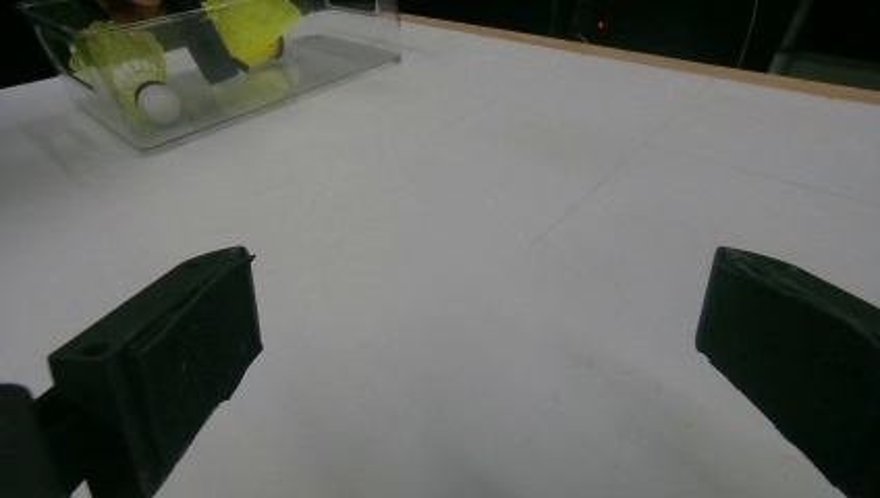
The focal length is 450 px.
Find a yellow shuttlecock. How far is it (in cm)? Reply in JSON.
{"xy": [123, 52], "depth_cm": 27.1}
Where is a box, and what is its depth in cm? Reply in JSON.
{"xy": [179, 71], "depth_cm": 29.6}
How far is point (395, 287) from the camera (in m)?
0.20
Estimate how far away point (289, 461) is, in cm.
13.9
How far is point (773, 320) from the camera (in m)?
0.07
